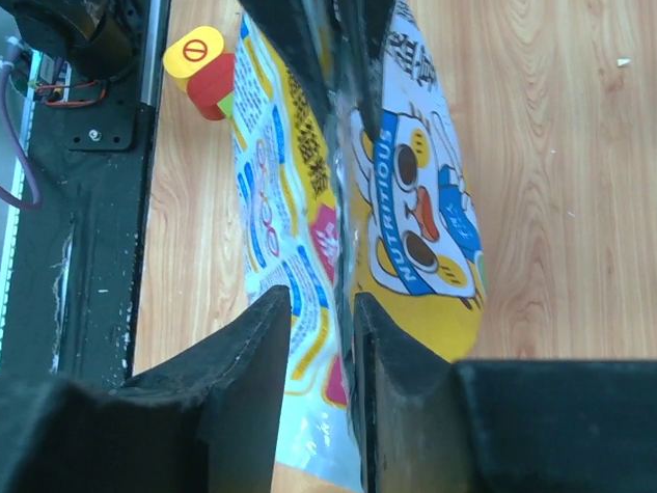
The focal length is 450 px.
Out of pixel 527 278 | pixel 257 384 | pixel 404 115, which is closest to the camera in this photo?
pixel 257 384

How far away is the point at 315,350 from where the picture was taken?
0.662 feet

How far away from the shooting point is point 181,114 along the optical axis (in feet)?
1.48

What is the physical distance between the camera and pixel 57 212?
1.427 feet

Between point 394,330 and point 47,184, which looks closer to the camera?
point 394,330

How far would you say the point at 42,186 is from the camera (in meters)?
0.44

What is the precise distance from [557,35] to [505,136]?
127 millimetres

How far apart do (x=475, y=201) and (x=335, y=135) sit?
0.990 ft

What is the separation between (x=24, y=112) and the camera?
455 millimetres

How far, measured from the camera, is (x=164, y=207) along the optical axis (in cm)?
43.5

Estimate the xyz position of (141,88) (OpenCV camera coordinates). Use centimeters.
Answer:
(-19.0, -16.1, 45.5)

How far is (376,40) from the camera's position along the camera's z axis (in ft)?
0.45

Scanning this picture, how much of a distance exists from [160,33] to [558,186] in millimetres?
438

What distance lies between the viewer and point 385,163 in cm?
22.2

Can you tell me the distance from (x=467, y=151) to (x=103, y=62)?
1.175 ft

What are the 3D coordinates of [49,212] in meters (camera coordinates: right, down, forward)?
(-0.271, -0.033, 0.435)

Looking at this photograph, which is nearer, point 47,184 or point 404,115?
point 404,115

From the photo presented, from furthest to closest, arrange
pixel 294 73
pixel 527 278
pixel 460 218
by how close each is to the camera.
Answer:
1. pixel 527 278
2. pixel 460 218
3. pixel 294 73

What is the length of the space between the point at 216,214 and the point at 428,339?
286 mm

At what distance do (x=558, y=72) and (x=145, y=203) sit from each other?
17.23 inches

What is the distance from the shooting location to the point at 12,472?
30mm

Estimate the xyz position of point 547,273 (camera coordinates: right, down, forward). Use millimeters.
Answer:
(206, 25, 412)

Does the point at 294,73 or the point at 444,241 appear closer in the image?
the point at 294,73
